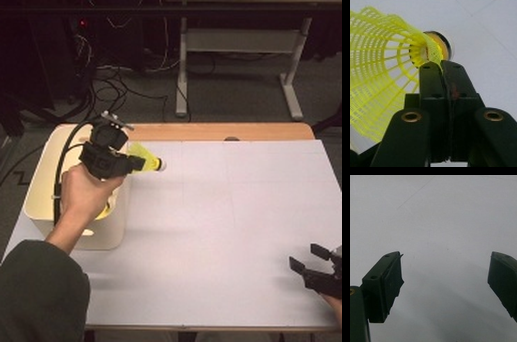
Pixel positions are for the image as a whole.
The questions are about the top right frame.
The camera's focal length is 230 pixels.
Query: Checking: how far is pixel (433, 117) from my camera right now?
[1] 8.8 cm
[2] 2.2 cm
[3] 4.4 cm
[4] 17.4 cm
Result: 1
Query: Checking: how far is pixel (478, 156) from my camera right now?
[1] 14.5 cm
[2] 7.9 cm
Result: 2
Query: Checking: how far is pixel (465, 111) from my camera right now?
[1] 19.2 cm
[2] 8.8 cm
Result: 2
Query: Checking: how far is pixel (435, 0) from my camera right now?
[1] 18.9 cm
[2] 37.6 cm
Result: 2
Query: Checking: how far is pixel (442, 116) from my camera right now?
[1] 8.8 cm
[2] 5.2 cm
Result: 1
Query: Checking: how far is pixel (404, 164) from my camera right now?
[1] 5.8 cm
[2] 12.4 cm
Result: 1
